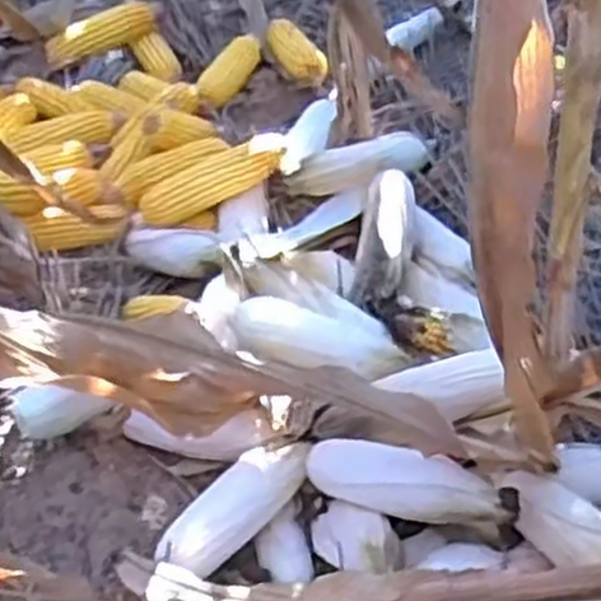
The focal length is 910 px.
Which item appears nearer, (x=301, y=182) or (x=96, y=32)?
(x=301, y=182)

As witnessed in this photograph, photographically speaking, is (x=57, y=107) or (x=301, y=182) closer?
(x=301, y=182)

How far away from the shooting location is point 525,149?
539 mm

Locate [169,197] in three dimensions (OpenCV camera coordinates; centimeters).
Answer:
(-16.7, -13.0, 120.5)

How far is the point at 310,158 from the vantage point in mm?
1209

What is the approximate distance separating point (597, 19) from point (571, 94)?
55 millimetres

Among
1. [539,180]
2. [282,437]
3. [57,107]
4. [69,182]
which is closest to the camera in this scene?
[539,180]

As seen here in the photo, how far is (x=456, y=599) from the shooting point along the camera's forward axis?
611 mm

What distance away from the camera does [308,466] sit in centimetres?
89.2

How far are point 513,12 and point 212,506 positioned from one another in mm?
534

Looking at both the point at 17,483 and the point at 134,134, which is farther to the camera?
the point at 134,134

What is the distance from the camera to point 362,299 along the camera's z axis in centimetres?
102.2

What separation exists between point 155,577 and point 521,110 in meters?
0.495

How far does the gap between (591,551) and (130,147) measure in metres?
0.818

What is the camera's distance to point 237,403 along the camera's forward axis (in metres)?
0.902

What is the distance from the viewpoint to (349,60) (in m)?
1.196

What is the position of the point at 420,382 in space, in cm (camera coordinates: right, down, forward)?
(11.9, 8.2, 89.6)

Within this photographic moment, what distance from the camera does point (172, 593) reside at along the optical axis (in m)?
0.762

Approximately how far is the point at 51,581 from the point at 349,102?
0.736 m

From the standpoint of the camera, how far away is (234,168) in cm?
120.4

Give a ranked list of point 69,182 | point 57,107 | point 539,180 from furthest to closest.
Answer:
1. point 57,107
2. point 69,182
3. point 539,180

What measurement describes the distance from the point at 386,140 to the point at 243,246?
0.262m

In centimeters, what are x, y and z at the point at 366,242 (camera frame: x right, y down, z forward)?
(7.7, -6.6, 106.7)
